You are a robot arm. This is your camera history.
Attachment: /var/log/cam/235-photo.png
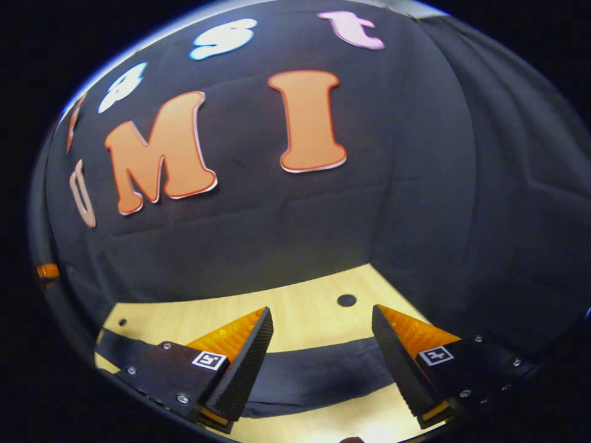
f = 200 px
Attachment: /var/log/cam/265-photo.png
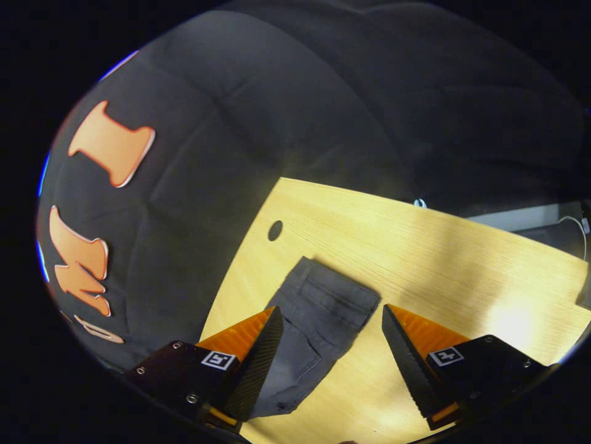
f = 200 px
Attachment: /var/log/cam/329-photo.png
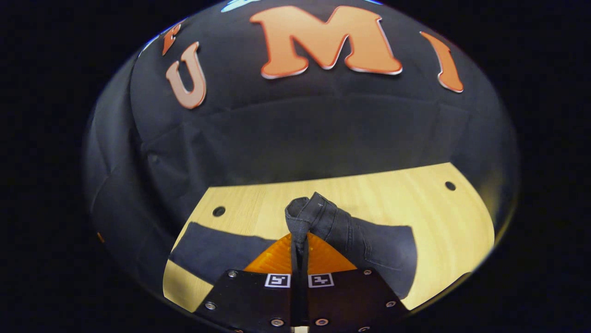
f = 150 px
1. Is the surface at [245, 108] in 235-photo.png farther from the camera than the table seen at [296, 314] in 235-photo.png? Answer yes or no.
No
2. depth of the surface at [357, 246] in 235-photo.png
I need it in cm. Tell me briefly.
I'd say 61.1cm.
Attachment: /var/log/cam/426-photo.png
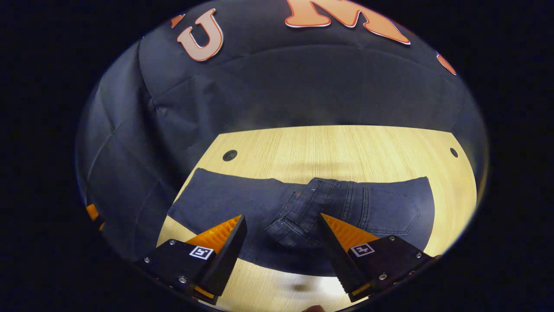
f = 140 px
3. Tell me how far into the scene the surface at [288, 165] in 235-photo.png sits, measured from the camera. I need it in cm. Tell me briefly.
I'd say 47.5cm.
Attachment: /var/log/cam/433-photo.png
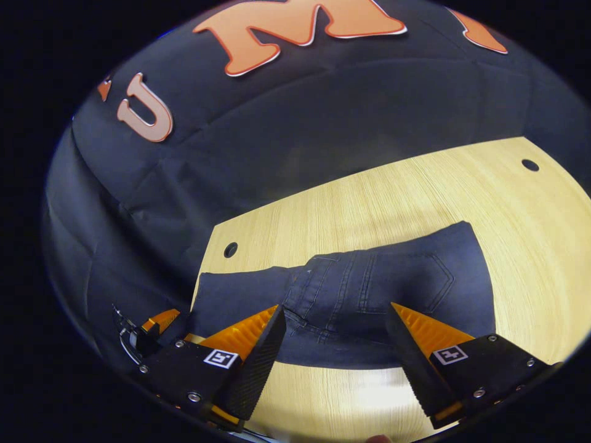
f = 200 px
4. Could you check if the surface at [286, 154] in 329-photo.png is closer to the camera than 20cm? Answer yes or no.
No
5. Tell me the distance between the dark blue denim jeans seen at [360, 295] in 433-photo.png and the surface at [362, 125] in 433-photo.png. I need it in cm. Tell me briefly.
Best guess: 40.0cm.
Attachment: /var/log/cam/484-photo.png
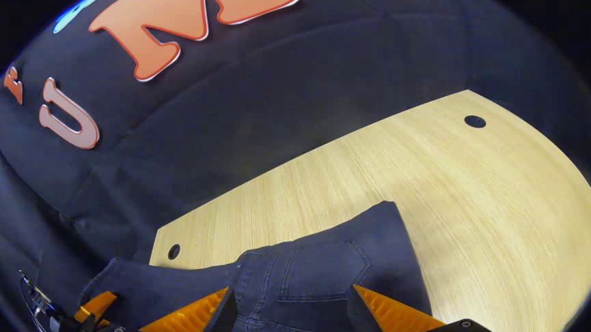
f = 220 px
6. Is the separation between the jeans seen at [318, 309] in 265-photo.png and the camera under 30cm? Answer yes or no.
Yes
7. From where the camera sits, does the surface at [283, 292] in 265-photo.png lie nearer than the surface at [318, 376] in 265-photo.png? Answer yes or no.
No
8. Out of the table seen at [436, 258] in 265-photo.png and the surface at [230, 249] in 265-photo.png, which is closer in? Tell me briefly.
The table seen at [436, 258] in 265-photo.png.
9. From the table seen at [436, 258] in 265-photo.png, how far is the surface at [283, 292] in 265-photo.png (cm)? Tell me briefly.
It comes to 25.0cm.
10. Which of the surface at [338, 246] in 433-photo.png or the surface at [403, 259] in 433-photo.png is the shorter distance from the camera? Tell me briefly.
The surface at [403, 259] in 433-photo.png, I think.
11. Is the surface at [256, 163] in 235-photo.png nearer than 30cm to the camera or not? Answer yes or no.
No
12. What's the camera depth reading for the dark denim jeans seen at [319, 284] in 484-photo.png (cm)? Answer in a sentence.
The dark denim jeans seen at [319, 284] in 484-photo.png sits about 23.1cm away.
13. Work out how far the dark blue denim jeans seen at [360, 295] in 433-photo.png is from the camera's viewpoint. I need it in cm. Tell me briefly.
Looks like 23.1cm.
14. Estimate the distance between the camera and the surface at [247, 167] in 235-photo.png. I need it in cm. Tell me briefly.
It's about 46.4cm away.
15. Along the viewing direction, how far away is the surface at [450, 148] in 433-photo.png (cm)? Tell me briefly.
Looks like 37.4cm.
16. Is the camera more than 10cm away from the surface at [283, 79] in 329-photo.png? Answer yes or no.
Yes
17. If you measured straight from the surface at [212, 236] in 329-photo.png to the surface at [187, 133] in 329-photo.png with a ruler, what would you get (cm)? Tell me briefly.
That's roughly 46.9cm.
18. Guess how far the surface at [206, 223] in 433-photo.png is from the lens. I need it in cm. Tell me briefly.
82.3cm or so.
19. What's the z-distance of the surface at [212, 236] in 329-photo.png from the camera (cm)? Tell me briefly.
It's roughly 35.2cm from the lens.
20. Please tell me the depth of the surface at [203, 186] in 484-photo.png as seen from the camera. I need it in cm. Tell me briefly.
The camera is 63.1cm from the surface at [203, 186] in 484-photo.png.
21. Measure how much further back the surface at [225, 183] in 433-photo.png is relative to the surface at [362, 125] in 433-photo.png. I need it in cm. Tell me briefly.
Something like 22.6cm.
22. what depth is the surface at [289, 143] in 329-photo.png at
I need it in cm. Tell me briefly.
The surface at [289, 143] in 329-photo.png sits about 46.7cm away.
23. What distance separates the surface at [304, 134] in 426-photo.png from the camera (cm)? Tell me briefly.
It's roughly 46.0cm from the lens.
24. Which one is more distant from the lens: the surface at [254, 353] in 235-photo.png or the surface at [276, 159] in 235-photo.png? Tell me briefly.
The surface at [276, 159] in 235-photo.png sits farther back.
